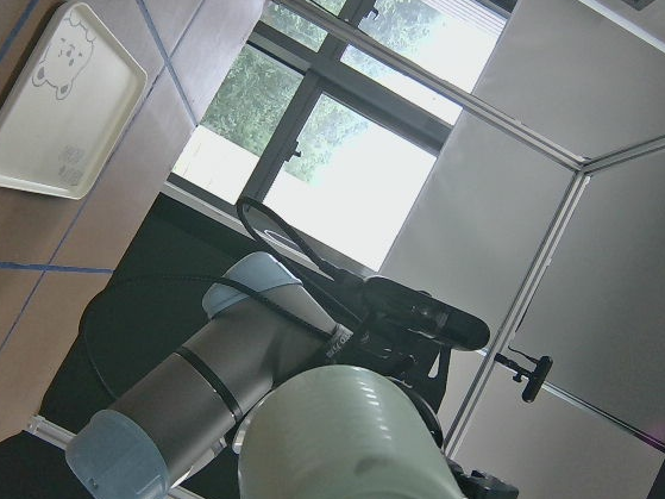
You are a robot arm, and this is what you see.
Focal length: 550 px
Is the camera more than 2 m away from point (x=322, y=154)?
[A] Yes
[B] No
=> A
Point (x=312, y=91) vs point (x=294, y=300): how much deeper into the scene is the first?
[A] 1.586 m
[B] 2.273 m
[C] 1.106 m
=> B
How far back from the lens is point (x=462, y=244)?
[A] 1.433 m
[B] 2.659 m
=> B
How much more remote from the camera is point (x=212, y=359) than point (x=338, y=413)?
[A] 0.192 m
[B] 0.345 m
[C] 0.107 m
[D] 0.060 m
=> A
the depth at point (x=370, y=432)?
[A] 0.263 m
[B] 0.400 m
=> A
